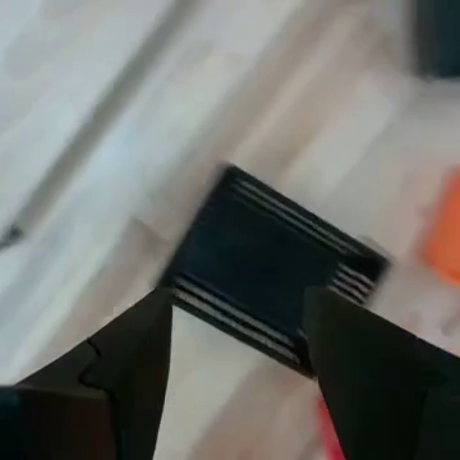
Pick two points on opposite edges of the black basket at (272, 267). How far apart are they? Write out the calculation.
True span ≈ 11.8 cm
Edge pixels: (234, 336), (309, 212)
Apparent span = √((309 − 234)² + (336 − 212)²) = 145 px
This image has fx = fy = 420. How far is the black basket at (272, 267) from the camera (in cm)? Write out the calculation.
Distance = focal length × true span ÷ apparent span = 420 × 11.8 ÷ 145 = 34.2 cm
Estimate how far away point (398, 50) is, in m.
0.353
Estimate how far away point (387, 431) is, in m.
0.068
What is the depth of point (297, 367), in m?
0.355
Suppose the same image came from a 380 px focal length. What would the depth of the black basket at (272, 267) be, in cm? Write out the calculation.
Distance = focal length × true span ÷ apparent span = 380 × 11.8 ÷ 145 = 30.9 cm
